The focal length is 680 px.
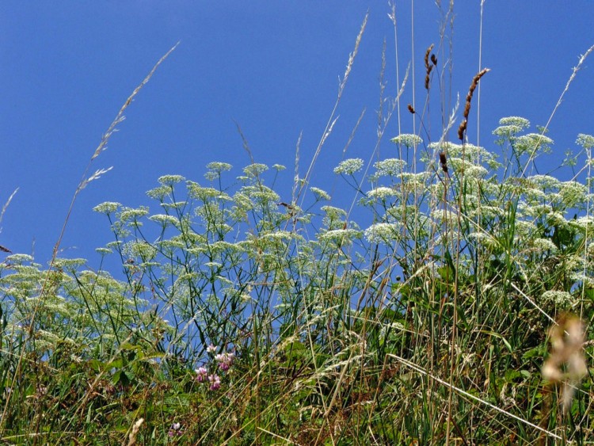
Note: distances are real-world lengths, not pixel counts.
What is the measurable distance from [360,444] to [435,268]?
144cm

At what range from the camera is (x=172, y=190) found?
5305 mm

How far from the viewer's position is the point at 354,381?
9.56 feet

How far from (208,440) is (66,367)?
1598 millimetres

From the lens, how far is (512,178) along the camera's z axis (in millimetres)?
4312

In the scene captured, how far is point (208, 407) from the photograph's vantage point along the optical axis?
253cm

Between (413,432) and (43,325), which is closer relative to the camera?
(413,432)

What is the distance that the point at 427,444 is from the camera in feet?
6.84

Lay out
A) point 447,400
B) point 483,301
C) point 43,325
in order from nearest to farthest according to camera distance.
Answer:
1. point 447,400
2. point 483,301
3. point 43,325

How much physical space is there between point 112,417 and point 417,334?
5.36ft

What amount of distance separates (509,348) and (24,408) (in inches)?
80.0

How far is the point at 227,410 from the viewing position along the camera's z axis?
2.61 metres

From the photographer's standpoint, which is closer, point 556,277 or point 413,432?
point 413,432

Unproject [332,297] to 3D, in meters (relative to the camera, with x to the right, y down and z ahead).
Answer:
(0.17, 0.35, 3.23)

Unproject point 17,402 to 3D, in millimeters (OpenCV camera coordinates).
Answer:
(-1188, 762, 2895)

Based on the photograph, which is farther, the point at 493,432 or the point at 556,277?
the point at 556,277

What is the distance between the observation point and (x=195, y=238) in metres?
4.82

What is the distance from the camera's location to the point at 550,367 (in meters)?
0.61

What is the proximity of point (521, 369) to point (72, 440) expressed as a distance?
201 cm

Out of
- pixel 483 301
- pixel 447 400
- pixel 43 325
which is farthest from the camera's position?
pixel 43 325

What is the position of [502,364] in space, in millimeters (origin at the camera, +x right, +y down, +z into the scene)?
(962, 664, 3186)

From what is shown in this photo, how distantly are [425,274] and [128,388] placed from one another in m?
1.70

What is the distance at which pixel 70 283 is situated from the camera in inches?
207
